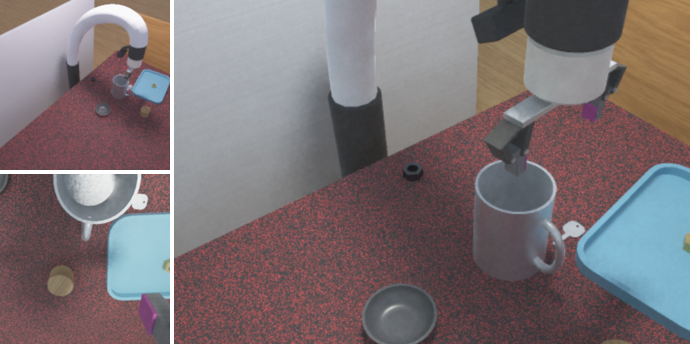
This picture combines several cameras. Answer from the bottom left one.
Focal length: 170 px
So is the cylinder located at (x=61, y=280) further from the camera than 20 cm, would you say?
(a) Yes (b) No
a
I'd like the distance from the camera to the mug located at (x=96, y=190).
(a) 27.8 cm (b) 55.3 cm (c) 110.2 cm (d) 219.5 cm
a
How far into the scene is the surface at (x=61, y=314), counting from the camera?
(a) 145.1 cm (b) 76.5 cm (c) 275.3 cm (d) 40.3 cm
d
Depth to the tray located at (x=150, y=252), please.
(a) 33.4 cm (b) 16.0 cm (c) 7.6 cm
a
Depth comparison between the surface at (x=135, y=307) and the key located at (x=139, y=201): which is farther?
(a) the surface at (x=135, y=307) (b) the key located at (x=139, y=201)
a
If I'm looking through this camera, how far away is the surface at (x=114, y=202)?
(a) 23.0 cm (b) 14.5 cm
a
